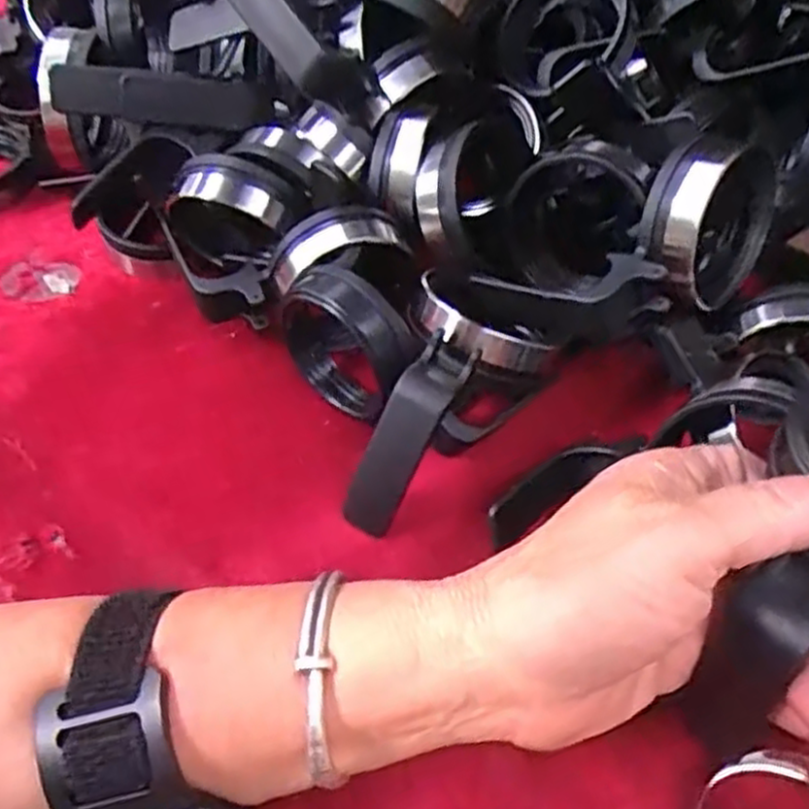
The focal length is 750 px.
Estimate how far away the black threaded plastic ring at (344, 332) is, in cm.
33.5
